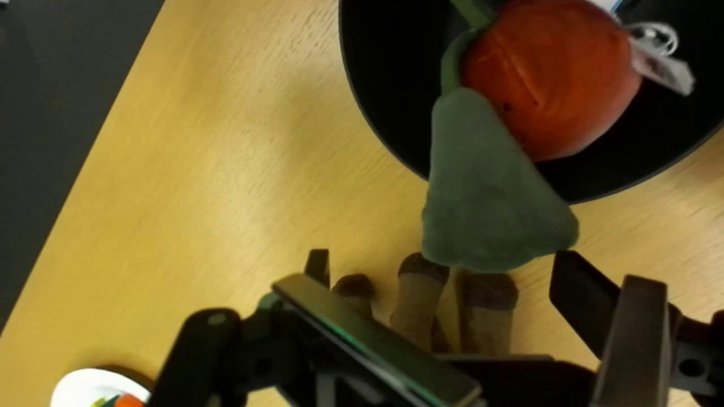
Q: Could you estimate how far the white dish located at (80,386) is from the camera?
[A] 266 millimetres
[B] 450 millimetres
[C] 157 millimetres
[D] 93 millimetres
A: B
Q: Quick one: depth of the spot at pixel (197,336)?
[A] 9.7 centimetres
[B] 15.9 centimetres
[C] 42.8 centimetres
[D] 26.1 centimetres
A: A
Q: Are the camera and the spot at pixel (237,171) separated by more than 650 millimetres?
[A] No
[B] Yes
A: A
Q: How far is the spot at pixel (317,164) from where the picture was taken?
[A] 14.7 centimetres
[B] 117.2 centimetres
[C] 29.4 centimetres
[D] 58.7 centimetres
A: C
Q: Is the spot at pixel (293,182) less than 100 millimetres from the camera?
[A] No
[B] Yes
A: A
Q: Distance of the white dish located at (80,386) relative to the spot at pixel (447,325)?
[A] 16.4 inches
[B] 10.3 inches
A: A
